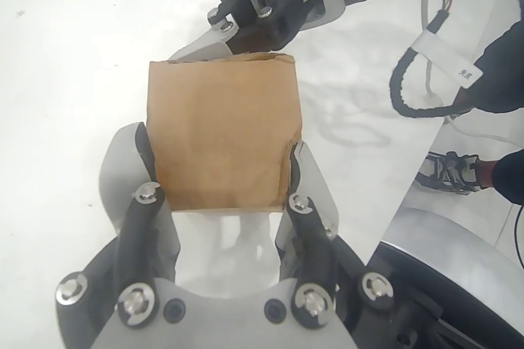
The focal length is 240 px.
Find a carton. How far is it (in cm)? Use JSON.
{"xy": [223, 122], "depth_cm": 11.7}
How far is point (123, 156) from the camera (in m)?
0.102
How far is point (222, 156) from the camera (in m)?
0.113
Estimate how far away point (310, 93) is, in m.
0.219
